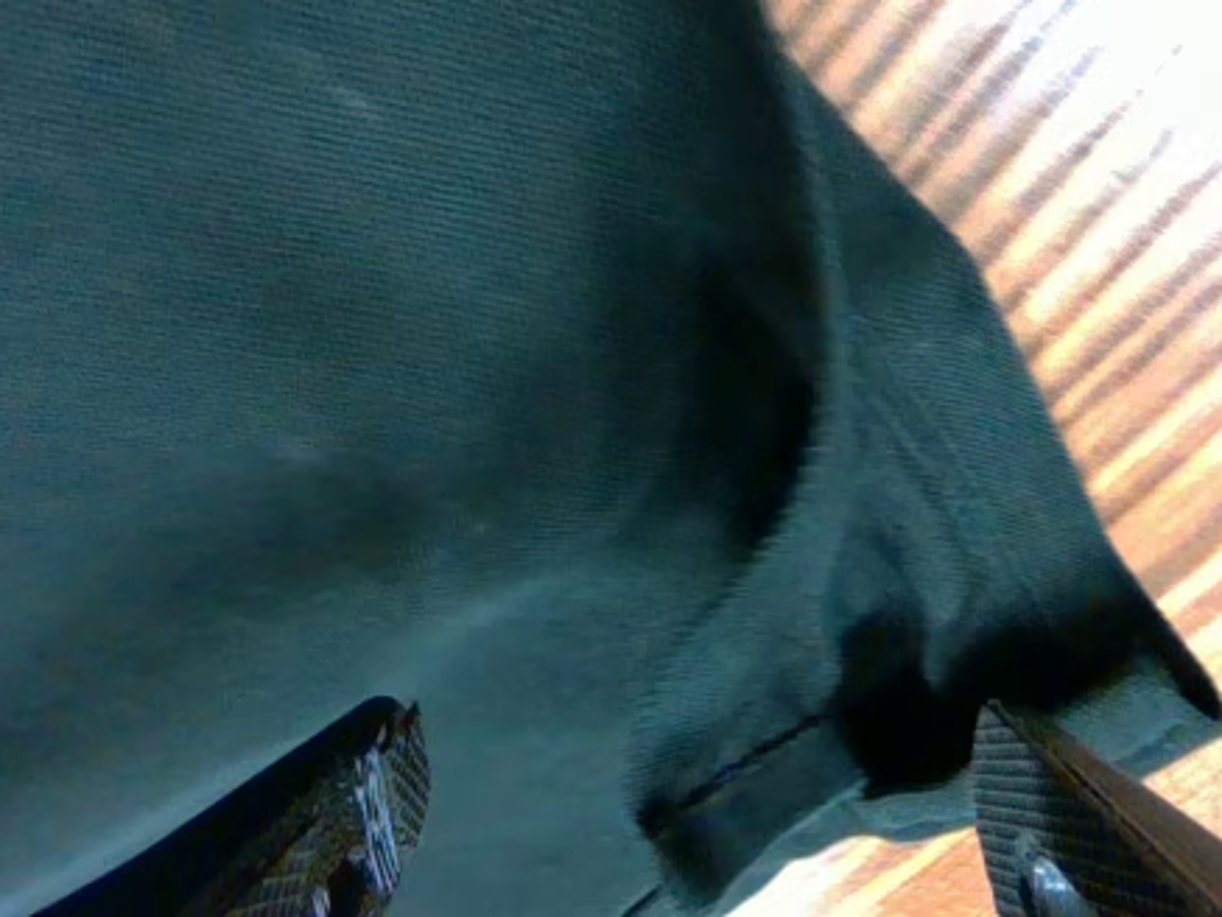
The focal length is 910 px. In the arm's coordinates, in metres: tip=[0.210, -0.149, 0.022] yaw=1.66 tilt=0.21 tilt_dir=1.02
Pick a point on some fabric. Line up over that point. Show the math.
Fabric: pixel (418, 362)
Going straight down, the gripper lands at: (659, 548)
Error right in the picture: about -0.027 m
Error up in the picture: about 0.030 m
Picture right, in the arm's axes = (cos(yaw), sin(yaw)) = (cos(1.66), sin(1.66)) = (-0.089, 0.996)
Picture up, in the arm's axes = (-sin(yaw), cos(yaw)) = (-0.996, -0.089)
Move = error right * picture right + error up * picture up = -0.027 * (-0.089, 0.996) + 0.030 * (-0.996, -0.089) = (-0.027, -0.030) m
Goal = tip + move = (0.210, -0.149) + (-0.027, -0.030) = (0.183, -0.179) m
Length of the move = sqrt((-0.027)^2 + (-0.030)^2) = 0.040 m
Lined up before moving (within 0.02 m)? 0.040 >= 0.02, so no
